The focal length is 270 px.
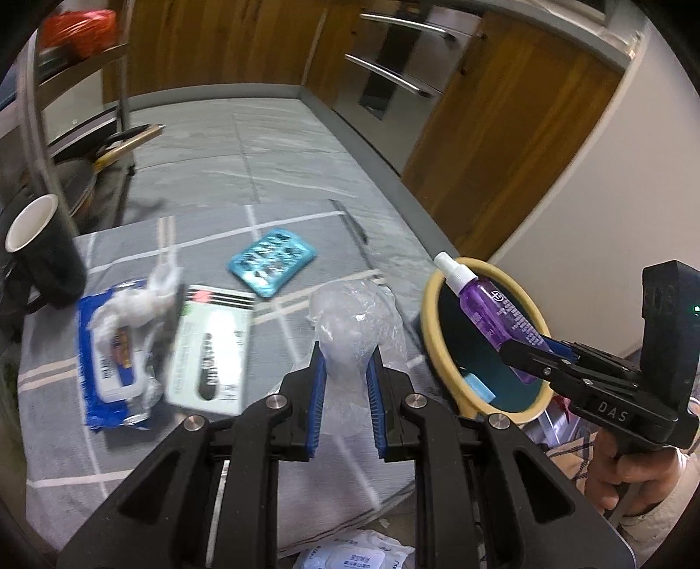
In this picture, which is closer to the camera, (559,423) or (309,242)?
(309,242)

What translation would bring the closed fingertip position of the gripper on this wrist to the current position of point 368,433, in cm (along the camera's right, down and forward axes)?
(2.1, 10.6, 10.1)

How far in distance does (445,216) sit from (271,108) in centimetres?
111.9

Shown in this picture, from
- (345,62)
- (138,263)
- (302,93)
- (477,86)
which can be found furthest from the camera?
(302,93)

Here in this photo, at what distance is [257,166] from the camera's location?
810 millimetres

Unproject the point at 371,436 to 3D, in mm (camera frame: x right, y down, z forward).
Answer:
(24, 143, 230)

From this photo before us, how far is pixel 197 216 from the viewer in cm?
32.4

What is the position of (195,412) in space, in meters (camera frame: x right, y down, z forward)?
(-0.137, 0.114, 0.196)

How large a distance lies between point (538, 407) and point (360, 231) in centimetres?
43.3

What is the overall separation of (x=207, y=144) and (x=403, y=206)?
768mm

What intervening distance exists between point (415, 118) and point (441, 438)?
84.4 cm

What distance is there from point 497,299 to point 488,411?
14.9 cm

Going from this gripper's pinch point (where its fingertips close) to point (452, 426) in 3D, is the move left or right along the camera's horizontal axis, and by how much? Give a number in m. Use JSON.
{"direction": "right", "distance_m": 0.030}

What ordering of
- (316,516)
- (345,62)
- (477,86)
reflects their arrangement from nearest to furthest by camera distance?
1. (316,516)
2. (477,86)
3. (345,62)

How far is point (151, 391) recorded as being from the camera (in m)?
0.168

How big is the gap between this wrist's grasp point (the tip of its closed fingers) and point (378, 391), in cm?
4.8

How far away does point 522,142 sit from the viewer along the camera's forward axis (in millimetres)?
431

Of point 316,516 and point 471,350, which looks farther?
point 471,350

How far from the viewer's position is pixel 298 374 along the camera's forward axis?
0.308 feet

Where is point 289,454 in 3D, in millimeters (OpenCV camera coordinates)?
(-16, 46, 63)

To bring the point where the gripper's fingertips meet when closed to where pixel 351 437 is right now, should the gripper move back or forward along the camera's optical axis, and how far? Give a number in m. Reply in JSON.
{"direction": "forward", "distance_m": 0.095}

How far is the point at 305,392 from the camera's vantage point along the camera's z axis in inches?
3.32

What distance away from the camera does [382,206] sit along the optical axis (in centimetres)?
86.6

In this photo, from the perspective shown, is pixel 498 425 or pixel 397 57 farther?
pixel 397 57

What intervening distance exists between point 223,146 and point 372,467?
41.55 inches

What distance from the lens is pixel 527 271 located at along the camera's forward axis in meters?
0.410

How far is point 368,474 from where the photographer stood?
20.6cm
